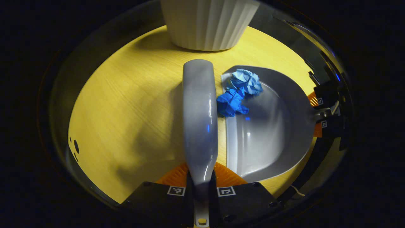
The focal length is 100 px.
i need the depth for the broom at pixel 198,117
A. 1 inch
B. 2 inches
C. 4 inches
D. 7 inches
C.
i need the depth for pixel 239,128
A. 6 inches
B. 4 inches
A.
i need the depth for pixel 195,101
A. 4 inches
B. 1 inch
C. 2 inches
A.
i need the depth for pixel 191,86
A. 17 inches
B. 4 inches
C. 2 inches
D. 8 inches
B.
